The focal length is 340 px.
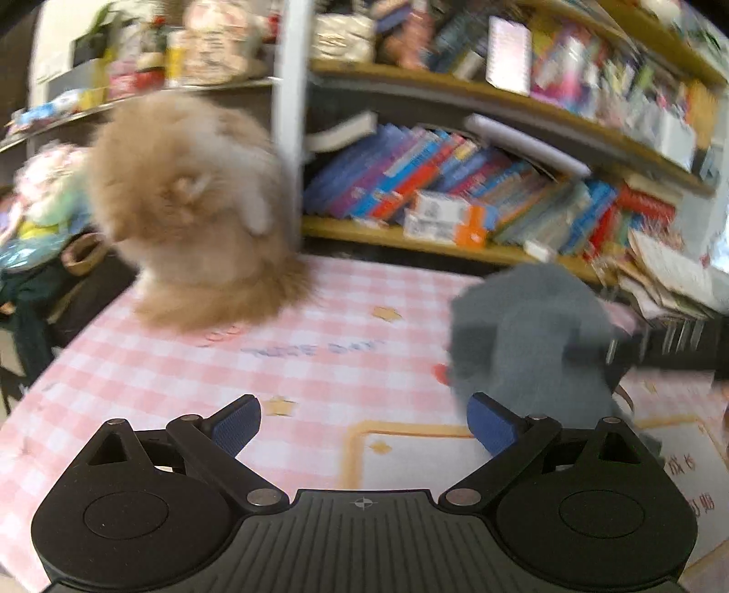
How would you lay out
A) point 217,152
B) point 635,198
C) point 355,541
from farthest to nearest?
point 635,198, point 217,152, point 355,541

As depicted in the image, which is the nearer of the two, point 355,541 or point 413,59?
point 355,541

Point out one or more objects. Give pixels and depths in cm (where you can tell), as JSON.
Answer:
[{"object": "pink desk", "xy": [182, 374], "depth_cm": 30.2}, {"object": "garment", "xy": [533, 333]}, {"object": "plush toy", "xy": [196, 205], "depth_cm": 32.0}, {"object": "table", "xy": [228, 365], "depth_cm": 32.3}]

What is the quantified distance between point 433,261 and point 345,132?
270 millimetres

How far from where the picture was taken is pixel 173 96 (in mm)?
285

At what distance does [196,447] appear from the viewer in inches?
2.95

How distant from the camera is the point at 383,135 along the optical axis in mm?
537

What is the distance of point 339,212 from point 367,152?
0.402 ft

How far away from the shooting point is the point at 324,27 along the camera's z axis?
0.379m

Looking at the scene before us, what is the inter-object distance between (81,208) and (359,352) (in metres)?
0.489

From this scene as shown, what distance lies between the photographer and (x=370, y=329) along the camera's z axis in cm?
40.3

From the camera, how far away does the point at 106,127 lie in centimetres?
25.9

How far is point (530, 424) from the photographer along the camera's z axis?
0.311ft

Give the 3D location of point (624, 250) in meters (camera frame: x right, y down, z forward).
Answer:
(0.592, -0.149, 0.599)

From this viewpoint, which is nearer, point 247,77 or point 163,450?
point 163,450

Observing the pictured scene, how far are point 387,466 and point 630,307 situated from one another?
2.074 ft

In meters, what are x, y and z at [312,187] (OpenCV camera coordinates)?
(-0.096, -0.236, 0.589)

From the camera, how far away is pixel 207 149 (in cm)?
30.8
